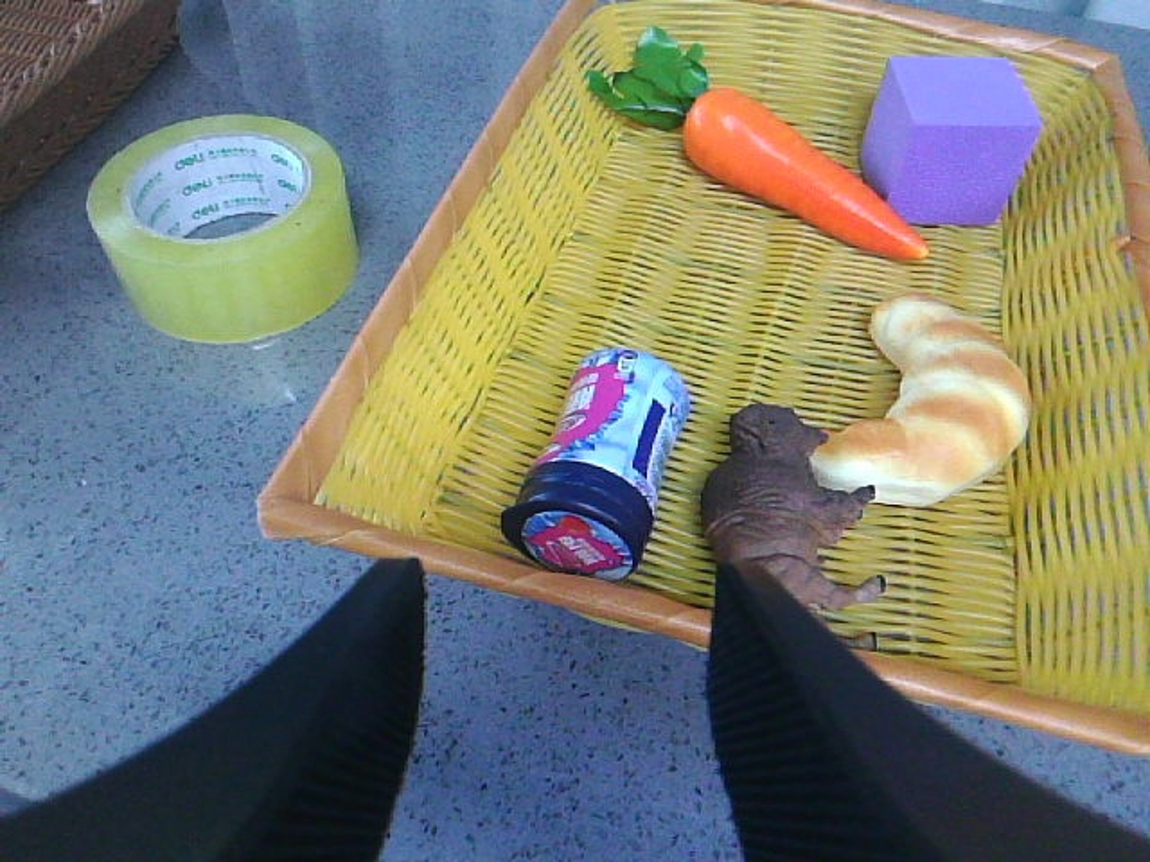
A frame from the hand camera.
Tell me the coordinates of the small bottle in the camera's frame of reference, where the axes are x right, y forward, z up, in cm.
(0.4, 28.7, -3.6)

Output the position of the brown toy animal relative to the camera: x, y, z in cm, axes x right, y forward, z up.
(7.0, 31.4, -3.8)

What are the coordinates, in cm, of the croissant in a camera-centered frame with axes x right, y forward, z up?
(14.4, 33.2, -0.5)

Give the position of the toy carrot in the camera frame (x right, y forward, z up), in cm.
(8.5, 44.8, 13.7)

